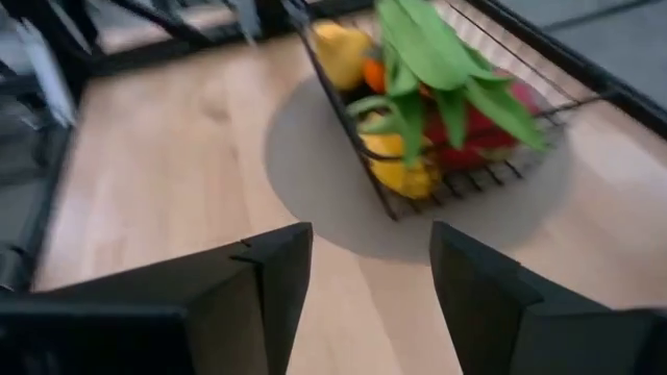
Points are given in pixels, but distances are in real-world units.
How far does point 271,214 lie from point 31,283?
0.837 feet

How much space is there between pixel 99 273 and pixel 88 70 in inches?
17.12

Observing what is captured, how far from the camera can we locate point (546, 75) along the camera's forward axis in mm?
489

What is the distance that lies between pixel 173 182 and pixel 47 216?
152 mm

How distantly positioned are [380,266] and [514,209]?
0.513 ft

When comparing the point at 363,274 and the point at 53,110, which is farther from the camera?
the point at 53,110

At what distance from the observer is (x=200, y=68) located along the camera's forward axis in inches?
23.18

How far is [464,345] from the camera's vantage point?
8.1 centimetres

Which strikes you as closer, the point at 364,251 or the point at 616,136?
the point at 364,251

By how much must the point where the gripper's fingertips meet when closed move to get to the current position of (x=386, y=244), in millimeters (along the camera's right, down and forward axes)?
(44, 40, 235)

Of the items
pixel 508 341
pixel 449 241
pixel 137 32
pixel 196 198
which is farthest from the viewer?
pixel 137 32

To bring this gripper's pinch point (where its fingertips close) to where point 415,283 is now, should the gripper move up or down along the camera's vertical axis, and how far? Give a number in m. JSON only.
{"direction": "down", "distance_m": 0.072}

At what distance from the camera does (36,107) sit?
53.7cm

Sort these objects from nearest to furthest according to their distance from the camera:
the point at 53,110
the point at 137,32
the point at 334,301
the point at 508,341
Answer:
the point at 508,341 → the point at 334,301 → the point at 53,110 → the point at 137,32

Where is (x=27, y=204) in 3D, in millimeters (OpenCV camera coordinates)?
(-374, 22, 411)

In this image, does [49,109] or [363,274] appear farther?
[49,109]

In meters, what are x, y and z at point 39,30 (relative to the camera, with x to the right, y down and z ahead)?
(-0.458, -0.243, 0.525)

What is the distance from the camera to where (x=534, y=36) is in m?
0.537

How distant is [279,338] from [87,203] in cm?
43.9

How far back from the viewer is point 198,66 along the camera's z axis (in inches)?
23.41

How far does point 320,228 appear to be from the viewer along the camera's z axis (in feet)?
1.183

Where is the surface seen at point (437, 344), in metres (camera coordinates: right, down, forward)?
(0.088, 0.132, 0.282)

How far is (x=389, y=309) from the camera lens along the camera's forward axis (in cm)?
30.3

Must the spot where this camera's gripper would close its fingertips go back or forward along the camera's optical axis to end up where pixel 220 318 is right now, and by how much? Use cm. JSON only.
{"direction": "back", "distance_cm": 5.5}

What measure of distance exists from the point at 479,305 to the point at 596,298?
0.308 metres

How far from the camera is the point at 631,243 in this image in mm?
322

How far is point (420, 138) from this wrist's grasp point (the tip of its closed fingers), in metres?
0.148
